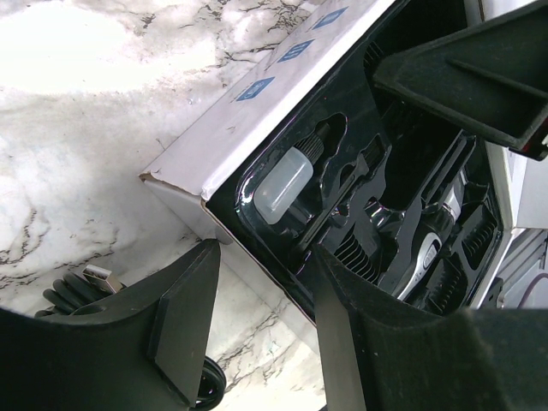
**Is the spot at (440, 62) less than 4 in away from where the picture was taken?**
No

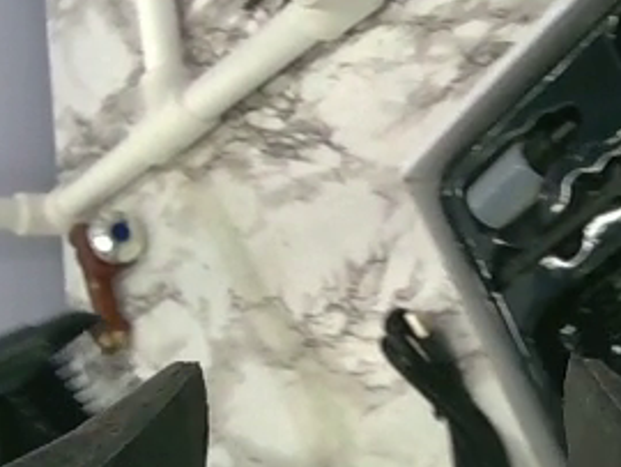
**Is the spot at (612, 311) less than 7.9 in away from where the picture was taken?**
No

